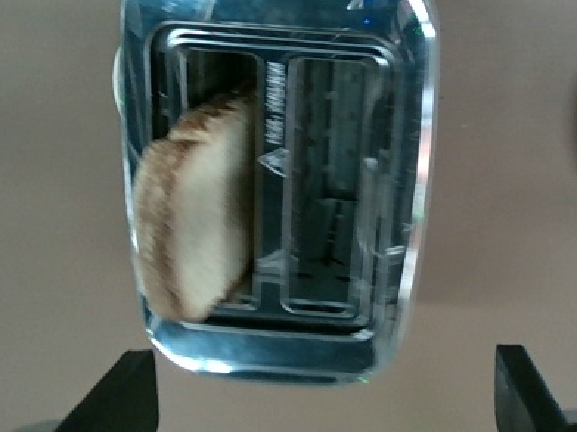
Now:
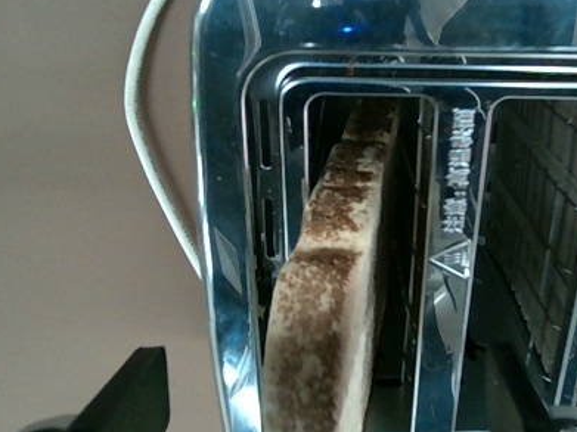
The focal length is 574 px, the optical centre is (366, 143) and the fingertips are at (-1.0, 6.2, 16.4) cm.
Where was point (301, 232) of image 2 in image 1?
[172, 129]
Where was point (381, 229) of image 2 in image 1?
[245, 150]
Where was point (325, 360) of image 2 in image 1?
[166, 190]
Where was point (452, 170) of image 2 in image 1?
[270, 101]
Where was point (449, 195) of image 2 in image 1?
[268, 117]
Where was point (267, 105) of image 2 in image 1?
[165, 56]
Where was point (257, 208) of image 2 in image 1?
[156, 120]
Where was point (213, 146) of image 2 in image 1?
[127, 76]
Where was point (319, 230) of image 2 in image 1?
[185, 129]
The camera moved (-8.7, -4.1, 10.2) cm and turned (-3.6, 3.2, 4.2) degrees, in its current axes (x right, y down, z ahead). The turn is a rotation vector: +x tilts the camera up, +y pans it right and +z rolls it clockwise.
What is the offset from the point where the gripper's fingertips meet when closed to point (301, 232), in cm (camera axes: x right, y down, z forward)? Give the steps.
Match in image 1: (172, 129)
Lens distortion: small
Corrected for the turn = (172, 129) rotated by (3.6, -3.2, -4.2) degrees = (133, 108)
Disparity in x = 133 - 301 = -168 px
Pixels from centre = 133 - 366 = -233 px
Depth = (focal length · move right - pixels from centre · move ahead) / disparity = (574 · (-8.7) - (-233) · 10.2) / (-168) = (-4993.8 - (-2376.6)) / (-168) = -2617.2 / (-168) = 15.6 cm
Right of the camera = (x - centre x) · depth / focal length = (301 - 366) · 15.6 / 574 = -1.8 cm
Down from the camera = (y - centre y) · depth / focal length = (232 - 143) · 15.6 / 574 = 2.4 cm
From the fingertips = (right, down, depth) - fingertips = (-1.8, 2.4, 15.6) - (-1.0, 6.2, 16.4) = (-0.8, -3.8, -0.8) cm
Would the fingertips close on that exact spot? no
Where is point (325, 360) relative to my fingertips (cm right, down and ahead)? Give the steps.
Match in image 1: (166, 190)
Lens distortion: small
Corrected for the turn = (166, 190) rotated by (3.6, -3.2, -4.2) degrees = (133, 170)
Disparity in x = 133 - 325 = -192 px
Pixels from centre = 133 - 366 = -233 px
Depth = (focal length · move right - pixels from centre · move ahead) / disparity = (574 · (-8.7) - (-233) · 10.2) / (-192) = (-4993.8 - (-2376.6)) / (-192) = -2617.2 / (-192) = 13.6 cm
Right of the camera = (x - centre x) · depth / focal length = (325 - 366) · 13.6 / 574 = -1.0 cm
Down from the camera = (y - centre y) · depth / focal length = (360 - 143) · 13.6 / 574 = 5.1 cm
From the fingertips = (right, down, depth) - fingertips = (-1.0, 5.1, 13.6) - (-1.0, 6.2, 16.4) = (0.0, -1.1, -2.8) cm
Would the fingertips close on that exact spot? maybe
